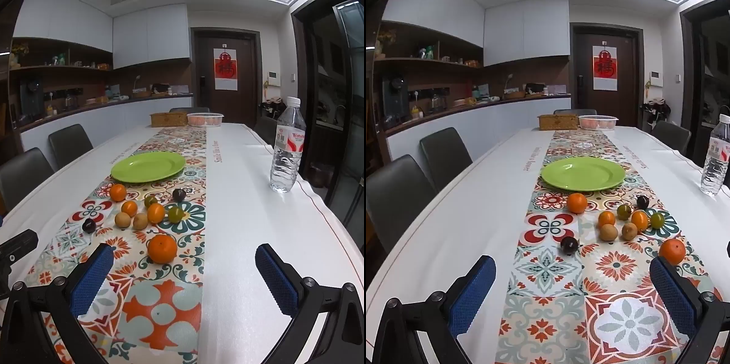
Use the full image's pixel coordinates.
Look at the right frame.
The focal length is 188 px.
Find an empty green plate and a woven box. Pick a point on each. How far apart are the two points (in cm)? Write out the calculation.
Empty green plate: at (582, 174), depth ~ 50.9 cm
Woven box: at (558, 122), depth ~ 112.9 cm
Gap in the image plane ~ 46.1 cm
Depth gap = 112.9 - 50.9 = 62.0 cm
Straight-line distance = sqrt(gap in the image plane**2 + depth gap**2) = sqrt(46.1**2 + 62.0**2) = 77.3 cm
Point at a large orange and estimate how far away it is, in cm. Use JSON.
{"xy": [673, 251], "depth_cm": 22.8}
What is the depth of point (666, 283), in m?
0.08
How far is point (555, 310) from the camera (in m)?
0.19
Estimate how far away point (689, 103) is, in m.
1.55
